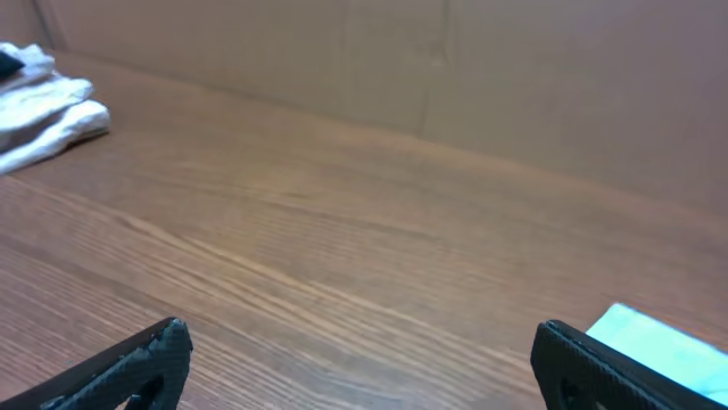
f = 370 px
Is the light blue cloth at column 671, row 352 less than 20 centimeters away from the gripper tips or not?
No

